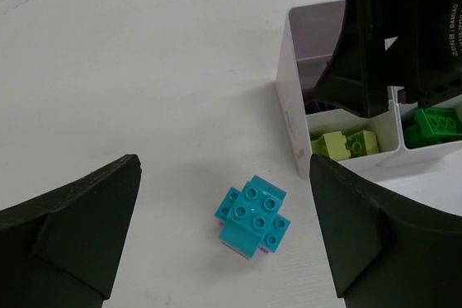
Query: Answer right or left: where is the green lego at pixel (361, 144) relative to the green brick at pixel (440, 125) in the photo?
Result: left
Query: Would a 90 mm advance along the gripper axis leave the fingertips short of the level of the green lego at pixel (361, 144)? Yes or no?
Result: yes
